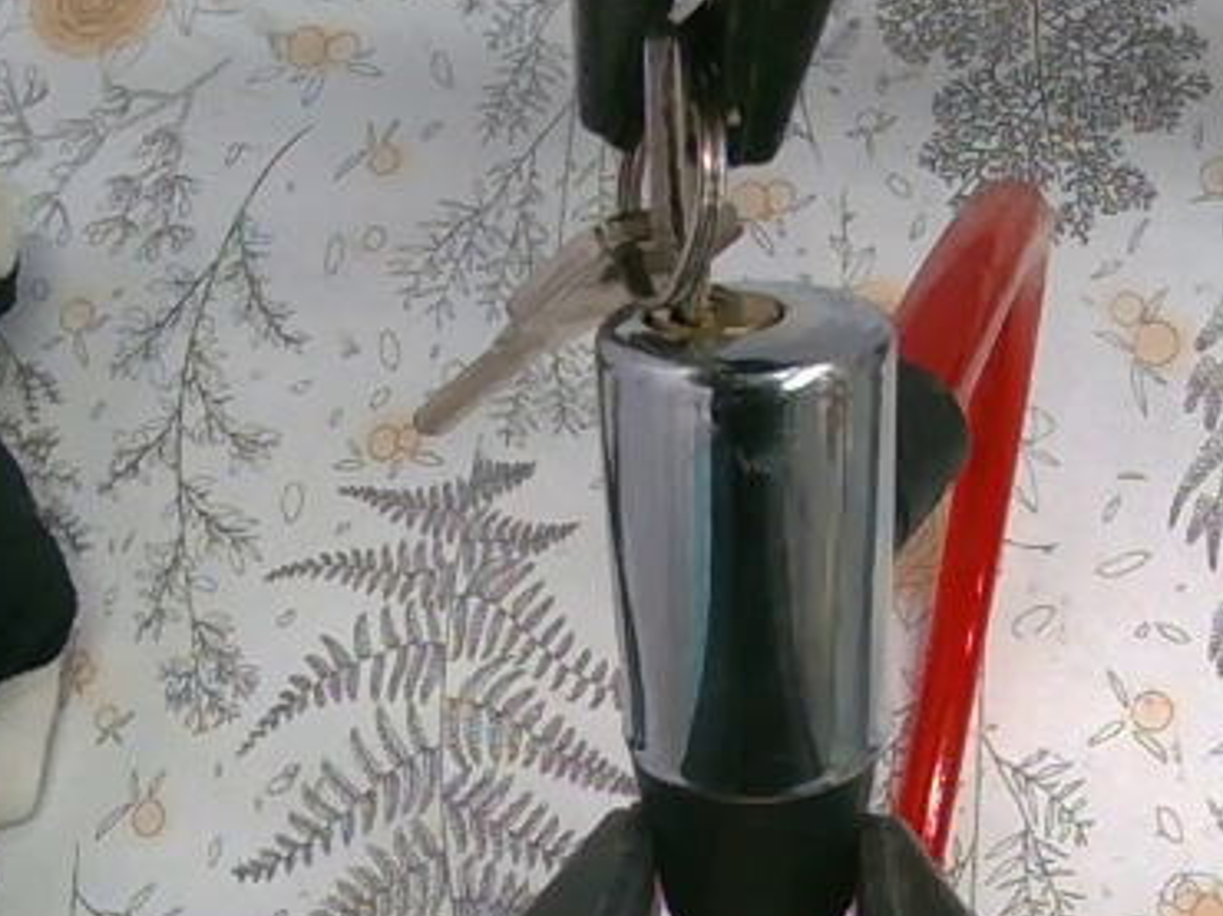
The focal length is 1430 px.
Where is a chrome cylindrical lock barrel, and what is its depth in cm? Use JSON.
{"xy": [748, 395], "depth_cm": 10.7}
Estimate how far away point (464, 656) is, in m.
0.338
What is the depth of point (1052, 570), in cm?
33.0
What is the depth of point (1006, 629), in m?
0.328
